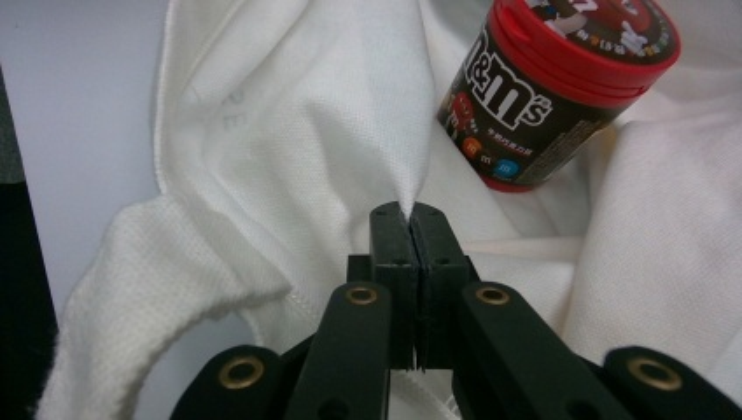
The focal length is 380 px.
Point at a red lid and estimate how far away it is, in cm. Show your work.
Location: (594, 48)
Edge pixels: (504, 53), (678, 53)
Size in pixels = 678 - 504 = 174 px
Actual size ≈ 5.6 cm
Depth = focal length · actual size / size in pixels = 380 · 5.6 / 174 = 12.2 cm
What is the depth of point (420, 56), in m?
0.145
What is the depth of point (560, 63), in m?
0.120
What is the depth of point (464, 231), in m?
0.149
